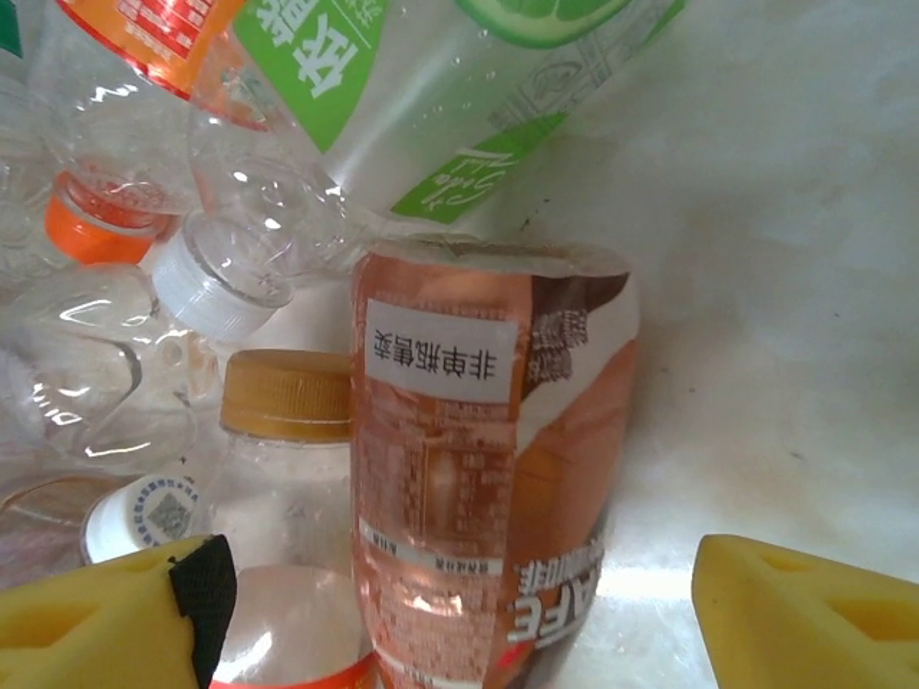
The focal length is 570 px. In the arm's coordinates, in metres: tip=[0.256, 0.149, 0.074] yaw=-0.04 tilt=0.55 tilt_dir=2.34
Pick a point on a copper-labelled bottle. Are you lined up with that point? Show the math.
Copper-labelled bottle: pixel (488, 488)
Where the gripper would land: (479, 547)
Gap right in the picture ≈ 0.002 m
Gap up in the picture ≈ 0.011 m
Picture right, in the arm's axes = (cos(yaw), sin(yaw)) = (cos(-0.04), sin(-0.04)) = (0.999, -0.040)
Picture up, in the arm's axes = (-sin(yaw), cos(yaw)) = (0.040, 0.999)
Move = gap right * picture right + gap up * picture up = 0.002 * (0.999, -0.040) + 0.011 * (0.040, 0.999) = (0.002, 0.011) m
Target = tip + move = (0.256, 0.149) + (0.002, 0.011) = (0.258, 0.160) m
Distance to move = sqrt(0.002^2 + 0.011^2) = 0.011 m
Lined up (within 0.02 m)? 0.011 < 0.02, so yes
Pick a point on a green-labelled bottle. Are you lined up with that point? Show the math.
Green-labelled bottle: pixel (431, 86)
Where the gripper would land: (479, 547)
Gap right in the picture ≈ -0.011 m
Gap up in the picture ≈ 0.082 m
Picture right, in the arm's axes = (cos(yaw), sin(yaw)) = (cos(-0.04), sin(-0.04)) = (0.999, -0.040)
Picture up, in the arm's axes = (-sin(yaw), cos(yaw)) = (0.040, 0.999)
Move = gap right * picture right + gap up * picture up = -0.011 * (0.999, -0.040) + 0.082 * (0.040, 0.999) = (-0.008, 0.082) m
Target = tip + move = (0.256, 0.149) + (-0.008, 0.082) = (0.248, 0.231) m
Distance to move = sqrt((-0.008)^2 + 0.082^2) = 0.082 m
Lined up (within 0.02 m)? 0.082 >= 0.02, so no
